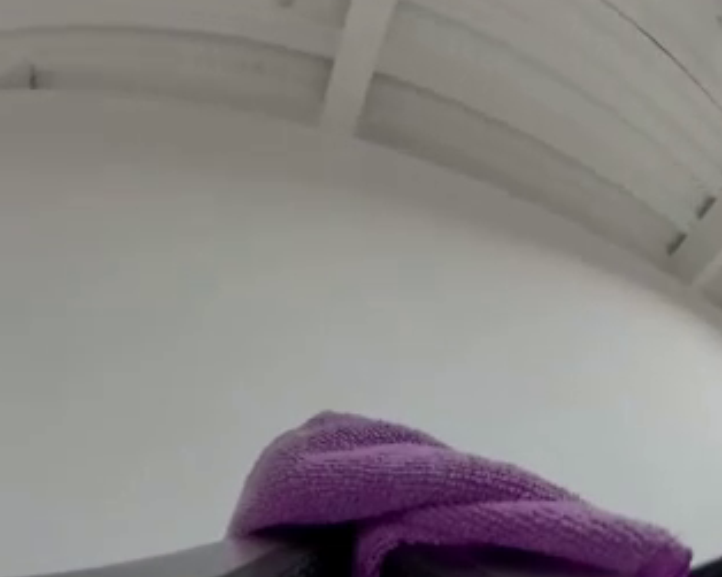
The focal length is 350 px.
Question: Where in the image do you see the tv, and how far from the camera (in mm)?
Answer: No tv in this image.

